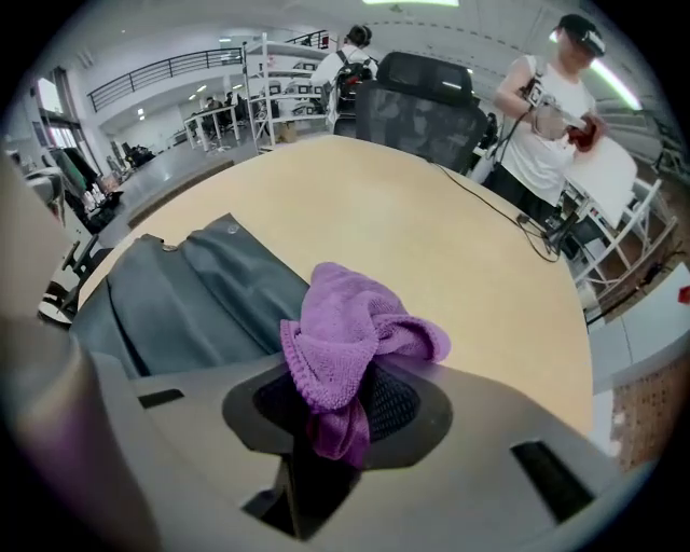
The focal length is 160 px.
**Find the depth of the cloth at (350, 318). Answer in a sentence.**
In camera coordinates, the cloth at (350, 318) has a depth of 9.2 cm.

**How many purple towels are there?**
Just one

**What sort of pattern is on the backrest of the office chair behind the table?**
A mottled, camouflage-like pattern

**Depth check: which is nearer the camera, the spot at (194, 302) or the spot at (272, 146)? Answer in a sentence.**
Of the spot at (194, 302) and the spot at (272, 146), the camera is closer to the spot at (194, 302).

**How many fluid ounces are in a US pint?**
There are 16 US fluid ounces in a US pint.

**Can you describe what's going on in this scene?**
A fisheye view looks across a light wooden table in a large, bright indoor workspace, with a gripper holding a bunched-up cloth near a dark sheet of material. Beyond the table are an office chair, white shelving and a person in a cap and sleeveless top looking down at something in their hands. More people and desks can be seen further back, below a railed upper level.

